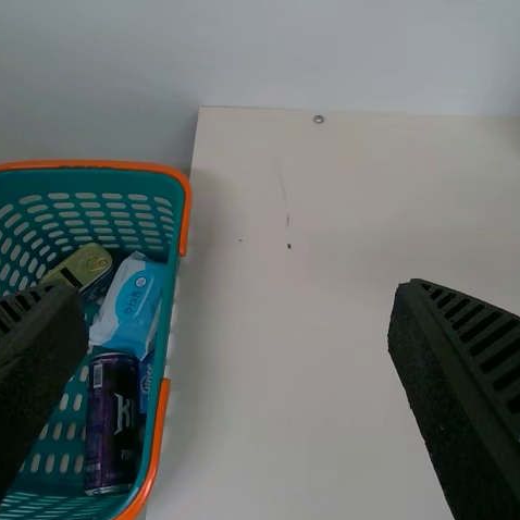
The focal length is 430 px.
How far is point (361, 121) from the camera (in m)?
0.59
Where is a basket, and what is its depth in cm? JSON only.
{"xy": [184, 218], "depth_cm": 44.0}
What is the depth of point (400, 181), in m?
0.55
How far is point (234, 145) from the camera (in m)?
0.57
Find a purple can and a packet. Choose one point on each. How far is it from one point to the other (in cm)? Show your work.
Purple can: pixel (112, 419), depth ≈ 48.6 cm
Packet: pixel (131, 305), depth ≈ 55.7 cm
Offset in the image plane ≈ 12.3 cm
Depth offset = 55.7 - 48.6 = 7.1 cm
Distance = sqrt(offset in the image plane^2 + depth offset^2) = sqrt(12.3^2 + 7.1^2) = 14.2 cm
